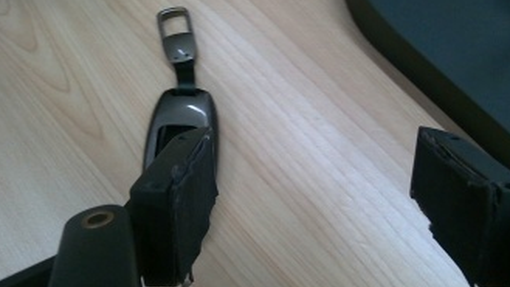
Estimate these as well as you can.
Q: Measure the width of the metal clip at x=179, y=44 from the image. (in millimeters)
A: approx. 18 millimeters
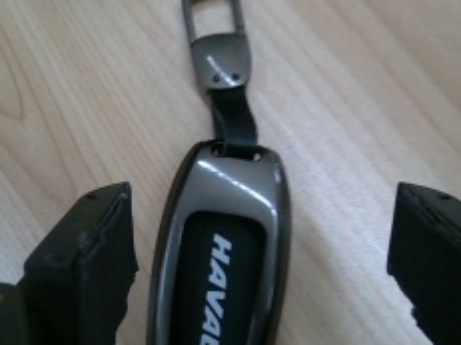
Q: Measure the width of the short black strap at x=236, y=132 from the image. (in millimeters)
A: approx. 12 millimeters
